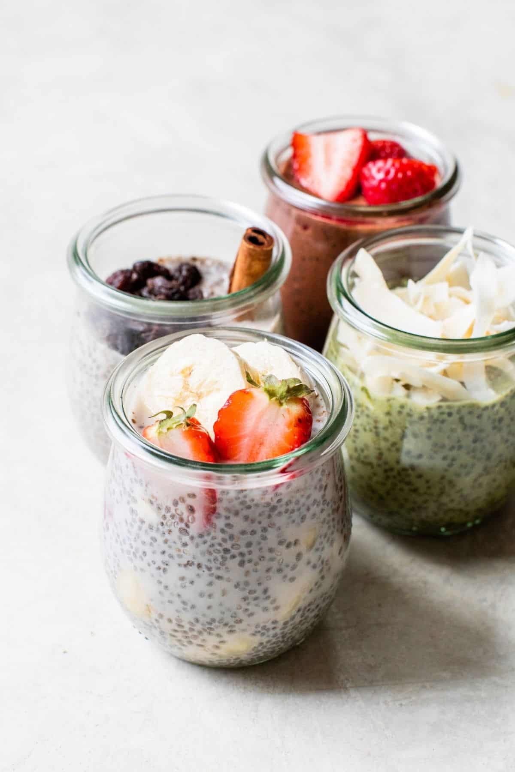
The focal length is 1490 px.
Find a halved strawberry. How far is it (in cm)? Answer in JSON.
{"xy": [188, 447], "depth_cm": 39.8}
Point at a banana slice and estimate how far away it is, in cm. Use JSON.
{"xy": [194, 378], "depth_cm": 42.0}
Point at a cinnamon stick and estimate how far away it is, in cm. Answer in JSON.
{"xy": [251, 258], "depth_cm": 47.6}
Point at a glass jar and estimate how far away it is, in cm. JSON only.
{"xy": [225, 526], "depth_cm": 40.2}
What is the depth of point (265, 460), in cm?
39.9
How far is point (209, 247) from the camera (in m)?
0.535
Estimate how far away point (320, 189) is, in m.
0.539
